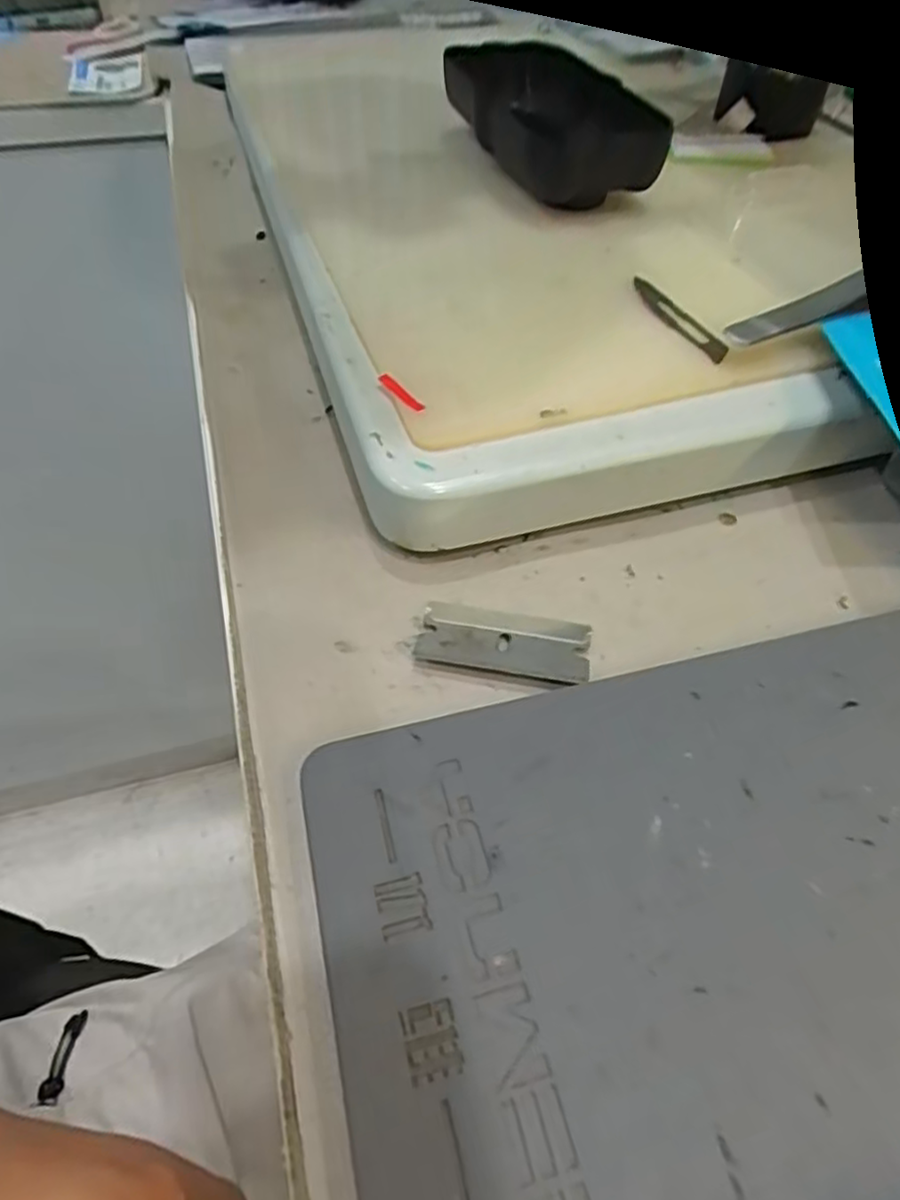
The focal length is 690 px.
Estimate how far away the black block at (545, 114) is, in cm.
25.6
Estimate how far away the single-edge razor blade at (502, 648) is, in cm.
15.9
